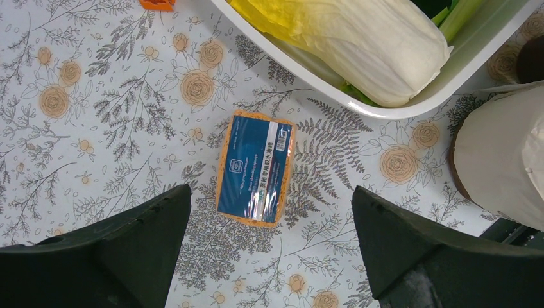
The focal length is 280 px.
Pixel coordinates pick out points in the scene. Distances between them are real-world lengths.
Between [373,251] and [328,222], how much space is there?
191mm

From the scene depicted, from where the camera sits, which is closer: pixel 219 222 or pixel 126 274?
pixel 126 274

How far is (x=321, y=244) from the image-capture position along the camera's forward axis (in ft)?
1.007

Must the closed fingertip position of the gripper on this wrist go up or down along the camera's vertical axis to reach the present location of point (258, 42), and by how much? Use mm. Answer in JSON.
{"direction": "up", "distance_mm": 112}

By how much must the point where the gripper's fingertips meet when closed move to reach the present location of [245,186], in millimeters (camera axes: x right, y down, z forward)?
(-26, 11, 128)

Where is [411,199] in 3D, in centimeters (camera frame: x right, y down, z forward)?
(14.8, 4.6, 29.4)

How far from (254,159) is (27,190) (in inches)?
11.85

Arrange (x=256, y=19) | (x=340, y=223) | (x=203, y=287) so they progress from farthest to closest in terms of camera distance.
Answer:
(x=203, y=287)
(x=340, y=223)
(x=256, y=19)

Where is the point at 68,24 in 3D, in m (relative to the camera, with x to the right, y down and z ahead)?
(-0.245, -0.159, 0.326)

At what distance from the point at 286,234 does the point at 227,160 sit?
109 mm

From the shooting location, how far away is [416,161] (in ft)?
0.957

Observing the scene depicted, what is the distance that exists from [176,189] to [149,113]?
0.723 feet

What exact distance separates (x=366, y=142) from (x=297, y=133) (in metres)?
0.075

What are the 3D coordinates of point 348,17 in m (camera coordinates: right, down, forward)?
(0.057, -0.105, 0.206)

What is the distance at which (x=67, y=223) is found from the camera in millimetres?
339

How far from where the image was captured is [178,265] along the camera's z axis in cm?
32.6

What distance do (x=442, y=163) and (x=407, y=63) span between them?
144mm

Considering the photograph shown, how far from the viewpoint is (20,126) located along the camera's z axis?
340mm

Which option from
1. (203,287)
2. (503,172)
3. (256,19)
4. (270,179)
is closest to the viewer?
(503,172)

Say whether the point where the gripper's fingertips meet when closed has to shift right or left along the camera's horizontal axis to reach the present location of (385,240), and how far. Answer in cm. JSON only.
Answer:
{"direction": "right", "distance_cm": 4.4}

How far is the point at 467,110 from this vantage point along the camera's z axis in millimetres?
283

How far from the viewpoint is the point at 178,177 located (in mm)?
321

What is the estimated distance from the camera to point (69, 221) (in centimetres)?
33.9

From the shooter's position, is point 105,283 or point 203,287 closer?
point 105,283

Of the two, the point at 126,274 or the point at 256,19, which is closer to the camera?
the point at 126,274

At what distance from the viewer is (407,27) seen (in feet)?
0.646

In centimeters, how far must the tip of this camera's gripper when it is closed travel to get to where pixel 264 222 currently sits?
13.7
